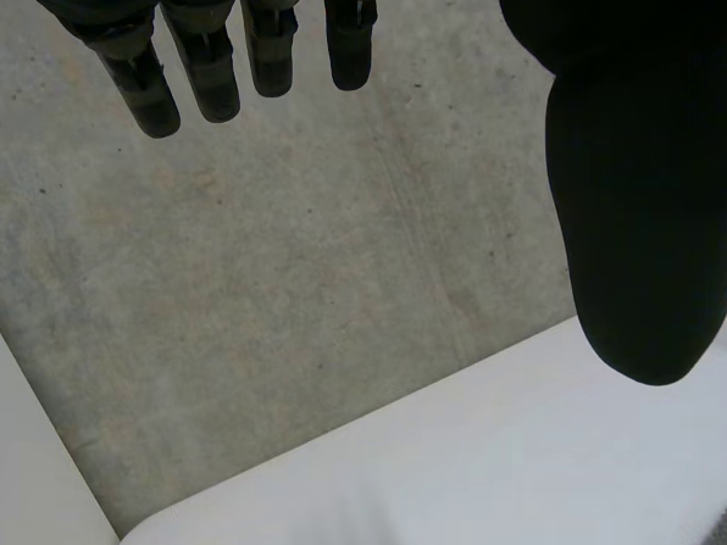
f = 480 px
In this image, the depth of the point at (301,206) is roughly 675 mm.
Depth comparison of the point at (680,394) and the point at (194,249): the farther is the point at (194,249).
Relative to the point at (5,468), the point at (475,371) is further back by 181 mm.
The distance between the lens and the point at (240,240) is 667 mm.
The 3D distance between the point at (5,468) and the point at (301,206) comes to 470 mm.
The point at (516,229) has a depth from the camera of 741 mm.
